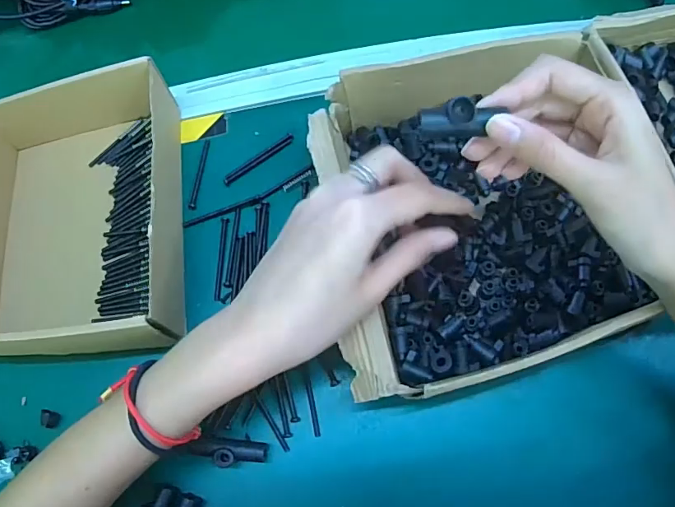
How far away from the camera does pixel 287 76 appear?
0.407 m

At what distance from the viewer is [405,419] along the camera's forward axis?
12.39 inches

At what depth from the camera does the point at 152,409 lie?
0.770ft

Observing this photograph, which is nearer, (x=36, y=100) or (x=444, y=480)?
(x=444, y=480)

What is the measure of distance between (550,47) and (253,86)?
0.246 meters

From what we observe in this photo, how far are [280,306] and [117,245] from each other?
0.190 meters

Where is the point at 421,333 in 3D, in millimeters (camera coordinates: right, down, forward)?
(54, 50, 310)

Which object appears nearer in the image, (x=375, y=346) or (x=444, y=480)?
(x=375, y=346)

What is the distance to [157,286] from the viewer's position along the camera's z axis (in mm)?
289

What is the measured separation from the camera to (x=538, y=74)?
0.218 meters

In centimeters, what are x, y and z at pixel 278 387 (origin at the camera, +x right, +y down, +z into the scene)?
(-3.6, 8.8, 32.3)

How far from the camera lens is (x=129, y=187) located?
0.377 metres

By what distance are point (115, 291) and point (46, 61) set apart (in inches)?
16.54

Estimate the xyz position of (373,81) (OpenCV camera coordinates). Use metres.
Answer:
(0.028, -0.116, 0.332)

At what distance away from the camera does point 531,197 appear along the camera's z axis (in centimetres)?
34.6

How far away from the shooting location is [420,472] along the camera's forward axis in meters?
0.317

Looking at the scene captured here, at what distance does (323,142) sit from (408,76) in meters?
0.075

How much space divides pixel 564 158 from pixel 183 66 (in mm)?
529

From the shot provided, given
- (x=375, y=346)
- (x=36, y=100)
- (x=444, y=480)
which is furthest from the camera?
(x=36, y=100)

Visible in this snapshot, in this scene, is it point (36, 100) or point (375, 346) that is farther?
point (36, 100)

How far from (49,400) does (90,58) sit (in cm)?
44.9

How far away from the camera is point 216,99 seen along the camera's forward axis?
1.327 feet

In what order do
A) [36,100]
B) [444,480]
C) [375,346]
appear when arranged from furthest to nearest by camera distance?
[36,100] → [444,480] → [375,346]
